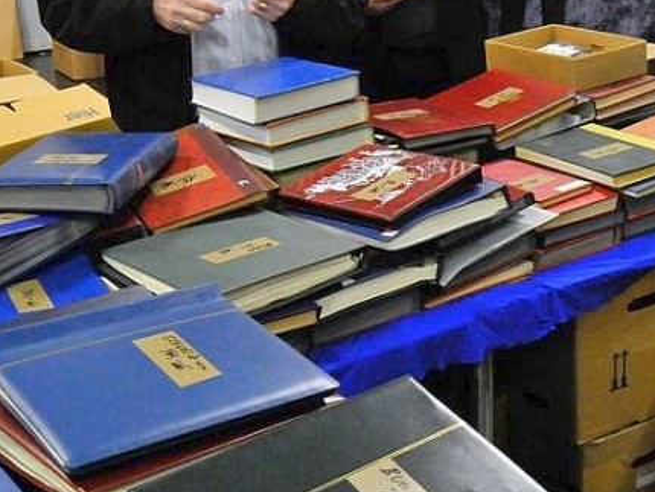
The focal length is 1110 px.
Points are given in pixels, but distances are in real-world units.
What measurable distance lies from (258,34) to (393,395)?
4.20 feet

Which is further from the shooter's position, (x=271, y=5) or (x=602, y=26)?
(x=602, y=26)

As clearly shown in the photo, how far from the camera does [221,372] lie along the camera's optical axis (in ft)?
3.77

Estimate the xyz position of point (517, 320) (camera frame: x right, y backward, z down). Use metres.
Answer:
(0.30, -1.74, 0.12)

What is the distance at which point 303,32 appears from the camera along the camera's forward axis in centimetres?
224

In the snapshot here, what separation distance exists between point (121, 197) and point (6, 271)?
192 mm

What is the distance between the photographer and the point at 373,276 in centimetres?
163

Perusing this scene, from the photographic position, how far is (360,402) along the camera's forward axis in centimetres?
111

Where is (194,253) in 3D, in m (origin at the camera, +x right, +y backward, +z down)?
(-0.19, -1.60, 0.01)

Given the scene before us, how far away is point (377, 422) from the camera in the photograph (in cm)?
107

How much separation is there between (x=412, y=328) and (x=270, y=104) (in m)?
0.45

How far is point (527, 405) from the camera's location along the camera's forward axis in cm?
210

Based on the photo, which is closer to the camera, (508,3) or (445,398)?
(445,398)

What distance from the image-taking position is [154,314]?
50.6 inches

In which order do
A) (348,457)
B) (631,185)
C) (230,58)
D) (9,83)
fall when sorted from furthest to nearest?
1. (9,83)
2. (230,58)
3. (631,185)
4. (348,457)

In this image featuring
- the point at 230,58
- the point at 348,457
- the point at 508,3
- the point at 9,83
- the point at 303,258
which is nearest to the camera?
the point at 348,457

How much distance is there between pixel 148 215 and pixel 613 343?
0.84 m

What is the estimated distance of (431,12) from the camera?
2.70m

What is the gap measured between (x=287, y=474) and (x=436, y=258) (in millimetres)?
750

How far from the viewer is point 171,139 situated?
187 centimetres

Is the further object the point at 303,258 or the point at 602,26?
the point at 602,26

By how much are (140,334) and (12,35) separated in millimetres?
4372

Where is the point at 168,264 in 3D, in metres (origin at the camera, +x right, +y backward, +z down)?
(-0.22, -1.58, 0.02)
